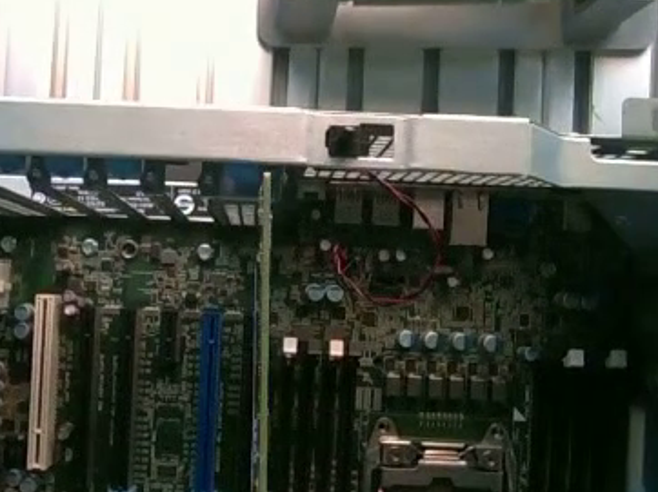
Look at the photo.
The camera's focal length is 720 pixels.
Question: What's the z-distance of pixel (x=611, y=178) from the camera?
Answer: about 9.4 inches

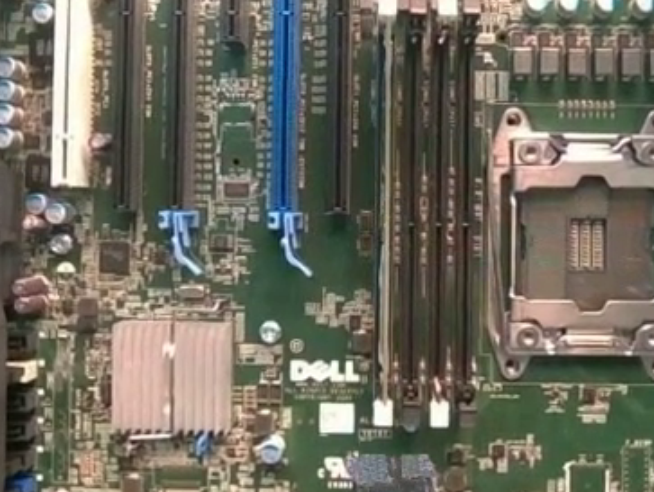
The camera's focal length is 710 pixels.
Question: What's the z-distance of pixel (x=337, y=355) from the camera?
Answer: about 11.1 inches

